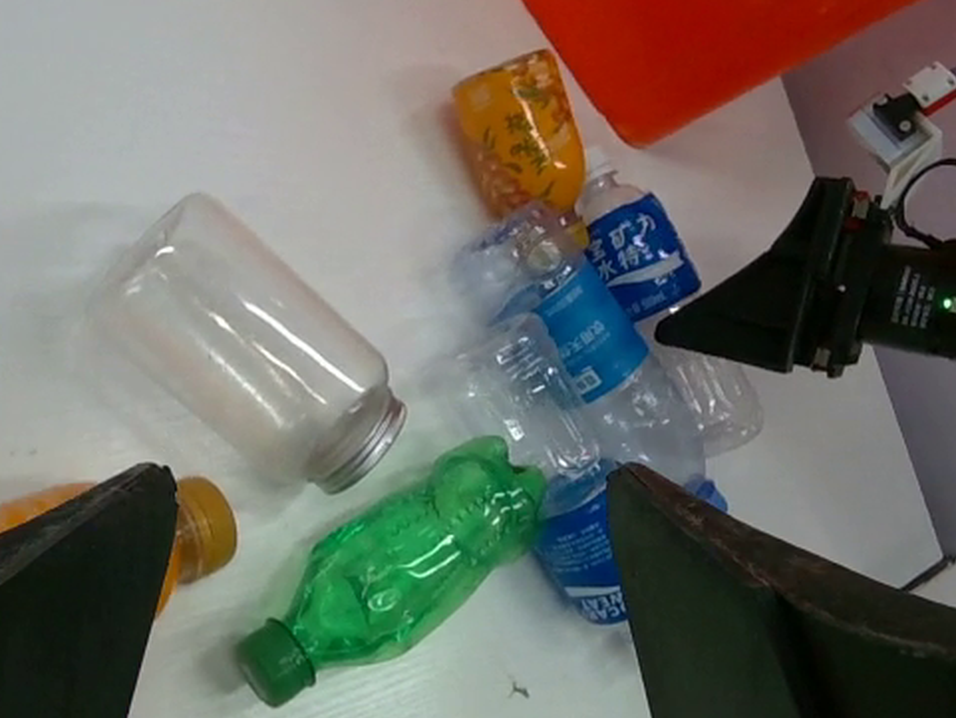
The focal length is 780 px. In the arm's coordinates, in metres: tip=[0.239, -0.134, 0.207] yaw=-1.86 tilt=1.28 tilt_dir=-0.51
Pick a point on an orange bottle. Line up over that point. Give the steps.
Orange bottle: at (205, 541)
Where the gripper would land: (117, 558)
Offset right in the picture ≈ 0.022 m
Offset up in the picture ≈ 0.004 m
Picture right, in the arm's axes = (cos(yaw), sin(yaw)) = (cos(-1.86), sin(-1.86)) = (-0.285, -0.958)
Picture up, in the arm's axes = (-sin(yaw), cos(yaw)) = (0.958, -0.285)
Move = offset right × picture right + offset up × picture up = 0.022 × (-0.285, -0.958) + 0.004 × (0.958, -0.285) = (-0.002, -0.022) m
Goal = tip + move = (0.239, -0.134) + (-0.002, -0.022) = (0.237, -0.156) m
Length of the move = √((-0.002)² + (-0.022)²) = 0.022 m
Lined up before moving (within 0.02 m)? 0.022 ≥ 0.02, so no
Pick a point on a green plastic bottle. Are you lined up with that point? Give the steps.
Green plastic bottle: at (400, 565)
Where the gripper would land: (117, 558)
Offset right in the picture ≈ 0.108 m
Offset up in the picture ≈ -0.001 m
Picture right, in the arm's axes = (cos(yaw), sin(yaw)) = (cos(-1.86), sin(-1.86)) = (-0.285, -0.958)
Picture up, in the arm's axes = (-sin(yaw), cos(yaw)) = (0.958, -0.285)
Move = offset right × picture right + offset up × picture up = 0.108 × (-0.285, -0.958) + (-0.001) × (0.958, -0.285) = (-0.032, -0.103) m
Goal = tip + move = (0.239, -0.134) + (-0.032, -0.103) = (0.207, -0.237) m
Length of the move = √((-0.032)² + (-0.103)²) = 0.108 m
Lined up (within 0.02 m)? 0.108 ≥ 0.02, so no
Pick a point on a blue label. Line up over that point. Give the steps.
Blue label: at (571, 549)
Where the gripper would land: (117, 558)
Offset right in the picture ≈ 0.212 m
Offset up in the picture ≈ 0.011 m
Picture right, in the arm's axes = (cos(yaw), sin(yaw)) = (cos(-1.86), sin(-1.86)) = (-0.285, -0.958)
Picture up, in the arm's axes = (-sin(yaw), cos(yaw)) = (0.958, -0.285)
Move = offset right × picture right + offset up × picture up = 0.212 × (-0.285, -0.958) + 0.011 × (0.958, -0.285) = (-0.050, -0.206) m
Goal = tip + move = (0.239, -0.134) + (-0.050, -0.206) = (0.189, -0.340) m
Length of the move = √((-0.050)² + (-0.206)²) = 0.212 m
Lined up before moving (within 0.02 m)? 0.212 ≥ 0.02, so no
